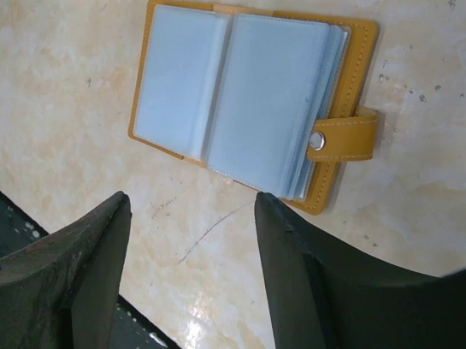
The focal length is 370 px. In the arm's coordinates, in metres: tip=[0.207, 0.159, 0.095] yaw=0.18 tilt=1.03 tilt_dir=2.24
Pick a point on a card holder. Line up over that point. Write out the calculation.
Card holder: at (345, 129)
Going straight down, the gripper lands at: (273, 183)
Error right in the picture ≈ 0.040 m
Error up in the picture ≈ 0.029 m
Picture right, in the arm's axes = (cos(yaw), sin(yaw)) = (cos(0.18), sin(0.18)) = (0.984, 0.179)
Picture up, in the arm's axes = (-sin(yaw), cos(yaw)) = (-0.179, 0.984)
Move = error right × picture right + error up × picture up = 0.040 × (0.984, 0.179) + 0.029 × (-0.179, 0.984) = (0.034, 0.036) m
Target = tip + move = (0.207, 0.159) + (0.034, 0.036) = (0.241, 0.195) m
Distance to move = √(0.034² + 0.036²) = 0.050 m
Lined up before moving (within 0.02 m)? 0.050 ≥ 0.02, so no
